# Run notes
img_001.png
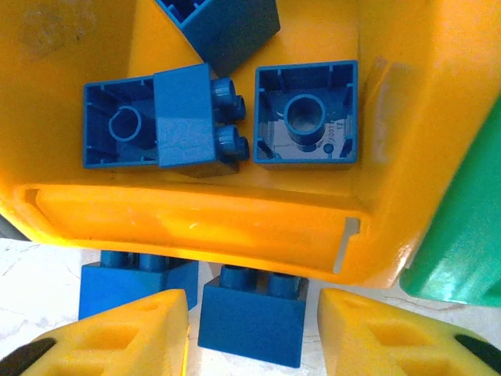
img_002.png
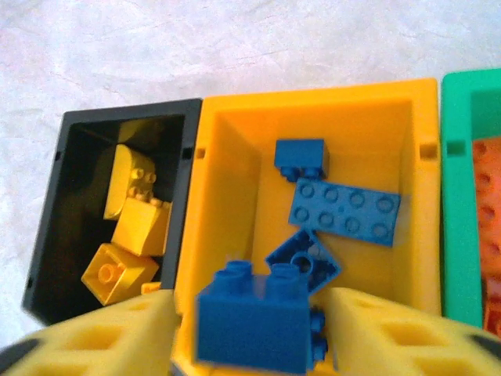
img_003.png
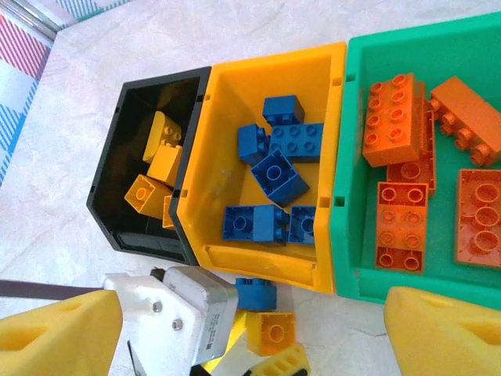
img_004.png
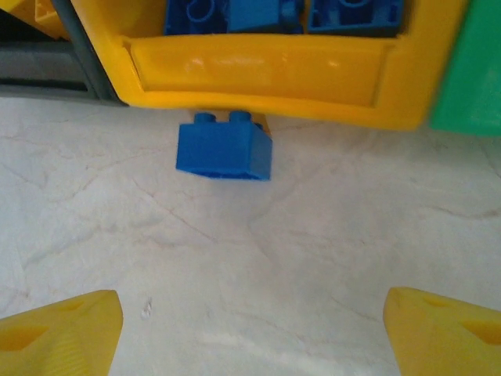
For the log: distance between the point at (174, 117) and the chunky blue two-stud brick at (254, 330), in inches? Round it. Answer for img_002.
6 inches

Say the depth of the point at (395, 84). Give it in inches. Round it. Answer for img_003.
8 inches

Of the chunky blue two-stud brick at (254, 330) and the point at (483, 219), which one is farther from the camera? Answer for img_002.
the point at (483, 219)

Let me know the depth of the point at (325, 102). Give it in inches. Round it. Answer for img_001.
4 inches

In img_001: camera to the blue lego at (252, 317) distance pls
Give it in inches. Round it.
4 inches

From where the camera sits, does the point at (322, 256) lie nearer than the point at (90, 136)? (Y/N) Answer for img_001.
Y

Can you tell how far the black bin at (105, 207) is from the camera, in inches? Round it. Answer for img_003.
12 inches

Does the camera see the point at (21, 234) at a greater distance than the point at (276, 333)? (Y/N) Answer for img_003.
Y

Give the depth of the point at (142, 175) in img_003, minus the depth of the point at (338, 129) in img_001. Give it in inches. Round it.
10 inches

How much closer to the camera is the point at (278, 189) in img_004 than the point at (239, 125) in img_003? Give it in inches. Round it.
6 inches

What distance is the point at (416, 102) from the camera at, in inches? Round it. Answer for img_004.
4 inches

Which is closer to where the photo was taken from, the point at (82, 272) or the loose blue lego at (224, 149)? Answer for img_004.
the loose blue lego at (224, 149)

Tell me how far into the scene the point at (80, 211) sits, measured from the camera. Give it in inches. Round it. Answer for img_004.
7 inches

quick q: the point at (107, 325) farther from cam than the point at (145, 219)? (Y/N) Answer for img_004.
N

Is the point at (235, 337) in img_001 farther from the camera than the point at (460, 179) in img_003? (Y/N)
N

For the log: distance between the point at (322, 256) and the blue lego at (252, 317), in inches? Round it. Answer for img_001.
1 inch

